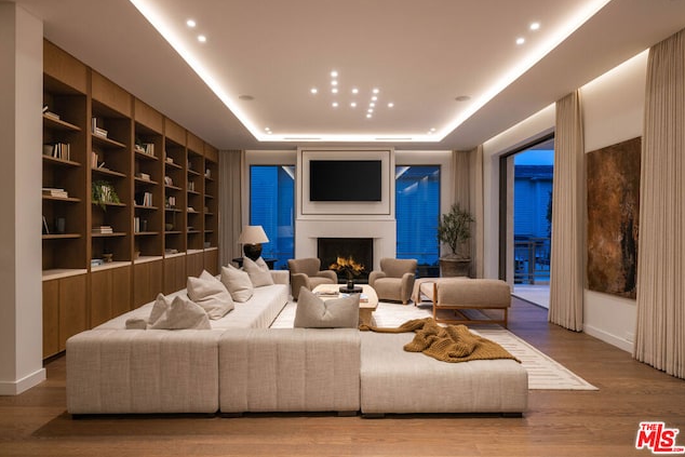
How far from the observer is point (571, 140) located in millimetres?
5242

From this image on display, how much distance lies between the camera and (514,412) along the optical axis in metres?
2.79

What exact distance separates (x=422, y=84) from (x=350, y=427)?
13.7 feet

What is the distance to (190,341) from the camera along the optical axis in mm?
2750

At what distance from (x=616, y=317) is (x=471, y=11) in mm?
3483

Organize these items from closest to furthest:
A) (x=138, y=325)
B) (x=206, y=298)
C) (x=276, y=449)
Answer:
(x=276, y=449) < (x=138, y=325) < (x=206, y=298)

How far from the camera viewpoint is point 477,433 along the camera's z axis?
2578 mm

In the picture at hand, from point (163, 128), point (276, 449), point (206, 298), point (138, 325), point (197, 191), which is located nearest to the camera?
point (276, 449)

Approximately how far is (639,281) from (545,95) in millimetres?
2573

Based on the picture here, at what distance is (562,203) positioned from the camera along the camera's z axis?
5418 mm

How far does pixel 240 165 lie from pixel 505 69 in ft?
19.3

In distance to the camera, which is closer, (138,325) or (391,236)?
(138,325)

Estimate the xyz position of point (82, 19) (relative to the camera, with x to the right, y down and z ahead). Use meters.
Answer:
(-2.11, -1.69, 3.43)

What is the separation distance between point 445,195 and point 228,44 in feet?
20.6

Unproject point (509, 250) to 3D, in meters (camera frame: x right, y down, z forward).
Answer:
(3.20, 0.41, 8.10)

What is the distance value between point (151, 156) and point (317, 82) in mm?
2678

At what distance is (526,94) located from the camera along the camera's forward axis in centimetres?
530

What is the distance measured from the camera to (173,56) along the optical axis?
4172mm

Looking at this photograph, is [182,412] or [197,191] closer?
[182,412]

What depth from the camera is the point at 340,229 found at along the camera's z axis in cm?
877

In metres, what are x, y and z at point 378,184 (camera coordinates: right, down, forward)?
(0.75, -0.92, 8.72)

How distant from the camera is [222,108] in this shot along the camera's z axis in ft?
19.4

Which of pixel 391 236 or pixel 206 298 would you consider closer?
pixel 206 298
